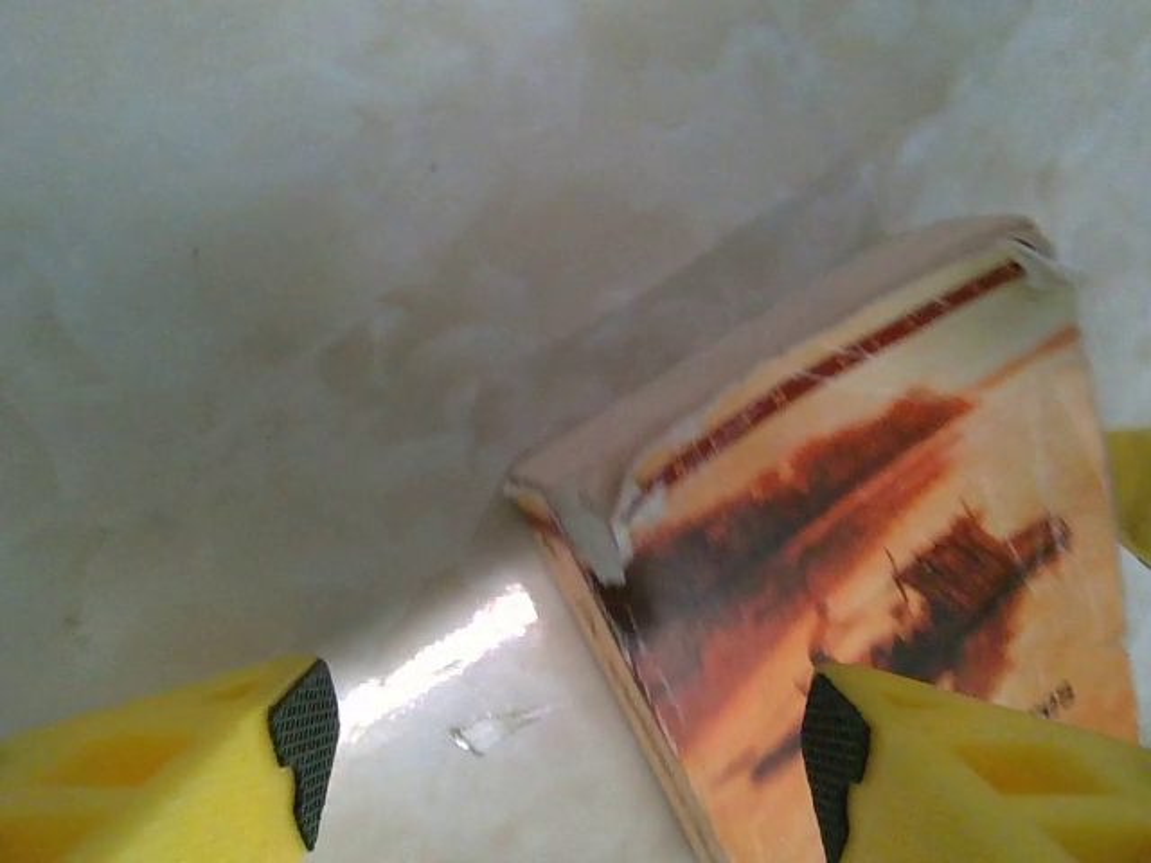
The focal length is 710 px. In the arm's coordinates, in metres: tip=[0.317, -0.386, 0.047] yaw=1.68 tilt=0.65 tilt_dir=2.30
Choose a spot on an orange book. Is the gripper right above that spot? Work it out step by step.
Orange book: at (862, 522)
Spot straight below the gripper: (481, 630)
Error right in the image ≈ 0.061 m
Error up in the image ≈ 0.016 m
Image right, in the arm's axes = (cos(yaw), sin(yaw)) = (cos(1.68), sin(1.68)) = (-0.109, 0.994)
Image up, in the arm's axes = (-sin(yaw), cos(yaw)) = (-0.994, -0.109)
Move = error right * image right + error up * image up = 0.061 * (-0.109, 0.994) + 0.016 * (-0.994, -0.109) = (-0.023, 0.059) m
Goal = tip + move = (0.317, -0.386) + (-0.023, 0.059) = (0.294, -0.327) m
Distance to move = sqrt((-0.023)^2 + 0.059^2) = 0.063 m
Lined up (within 0.02 m)? 0.063 >= 0.02, so no
